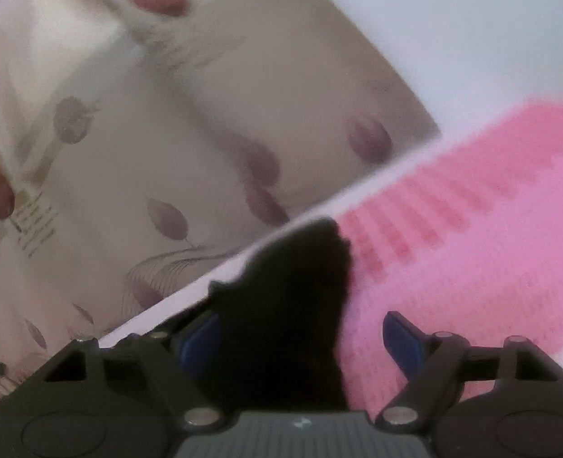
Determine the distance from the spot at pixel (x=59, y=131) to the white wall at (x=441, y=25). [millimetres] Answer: 605 mm.
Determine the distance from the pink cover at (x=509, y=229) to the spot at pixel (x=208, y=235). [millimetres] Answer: 413 mm.
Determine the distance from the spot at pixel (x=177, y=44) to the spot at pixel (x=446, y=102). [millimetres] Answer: 373 mm.
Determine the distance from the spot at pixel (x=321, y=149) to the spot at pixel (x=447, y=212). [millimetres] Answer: 219 mm.
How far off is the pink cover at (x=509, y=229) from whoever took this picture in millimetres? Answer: 193 mm.
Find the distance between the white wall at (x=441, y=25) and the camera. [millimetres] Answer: 385 mm.
